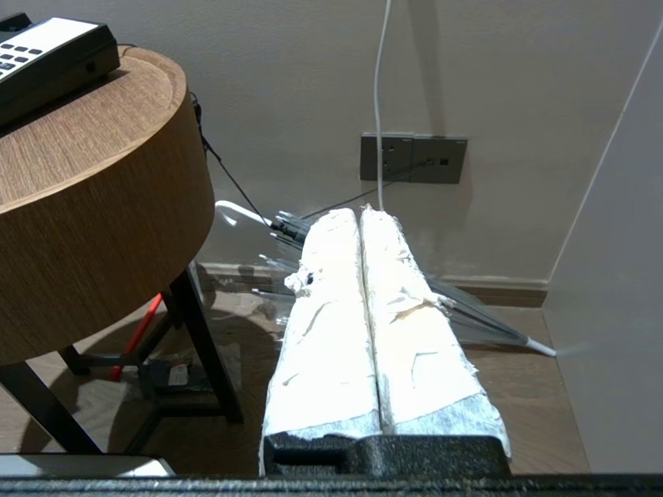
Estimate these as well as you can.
### What is the distance between the camera and the spot at pixel [21, 251]?
1: 34 centimetres
2: 16 centimetres
3: 4 centimetres
4: 7 centimetres
1: 34 centimetres

### Distance, the spot at pixel [204, 172] to the spot at pixel [492, 256]?
1: 67 centimetres
2: 36 centimetres
1: 67 centimetres

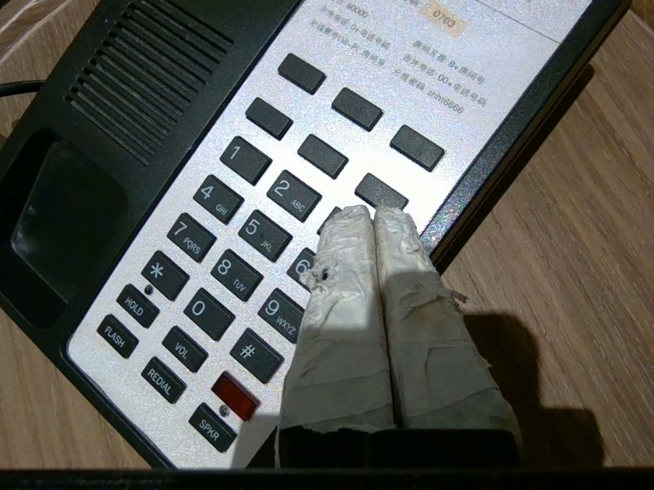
### What is the distance between the camera and the spot at pixel [563, 196]?
1: 16 centimetres
2: 24 centimetres
1: 16 centimetres

### Distance, the spot at pixel [491, 333] to the spot at pixel [563, 196]?
1: 6 centimetres
2: 12 centimetres
1: 6 centimetres

